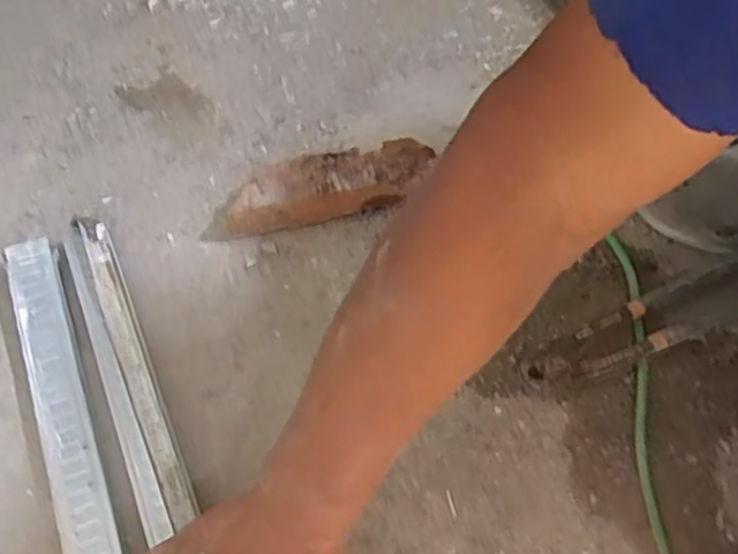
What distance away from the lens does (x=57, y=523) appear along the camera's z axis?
49.6cm

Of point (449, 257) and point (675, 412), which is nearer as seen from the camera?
point (449, 257)

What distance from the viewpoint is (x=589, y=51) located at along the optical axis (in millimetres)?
278

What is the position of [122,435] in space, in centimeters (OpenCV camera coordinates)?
(-17.3, 11.2, 53.0)

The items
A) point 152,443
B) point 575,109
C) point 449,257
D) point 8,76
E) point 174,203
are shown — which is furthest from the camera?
point 8,76

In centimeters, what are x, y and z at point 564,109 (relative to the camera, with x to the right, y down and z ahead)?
(7.5, -6.4, 28.2)

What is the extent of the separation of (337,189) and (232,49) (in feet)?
0.85

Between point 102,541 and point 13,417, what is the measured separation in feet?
0.44

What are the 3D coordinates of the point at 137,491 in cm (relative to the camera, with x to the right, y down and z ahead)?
(-15.8, 14.6, 51.3)

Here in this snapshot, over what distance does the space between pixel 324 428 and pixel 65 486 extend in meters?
0.24

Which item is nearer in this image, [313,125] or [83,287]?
[83,287]

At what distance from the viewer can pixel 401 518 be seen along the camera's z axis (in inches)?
19.95

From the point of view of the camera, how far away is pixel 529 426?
0.54m

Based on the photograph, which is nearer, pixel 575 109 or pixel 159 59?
pixel 575 109

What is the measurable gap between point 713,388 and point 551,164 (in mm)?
349

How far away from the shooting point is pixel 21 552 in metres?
0.50

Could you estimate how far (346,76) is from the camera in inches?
29.30

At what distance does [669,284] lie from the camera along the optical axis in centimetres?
58.1

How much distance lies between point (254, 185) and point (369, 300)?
0.990 feet

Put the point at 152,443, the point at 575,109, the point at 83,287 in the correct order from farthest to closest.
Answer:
the point at 83,287 > the point at 152,443 > the point at 575,109

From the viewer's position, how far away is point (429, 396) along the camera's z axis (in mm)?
357

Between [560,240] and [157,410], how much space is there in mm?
327

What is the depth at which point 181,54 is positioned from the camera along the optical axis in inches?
30.41
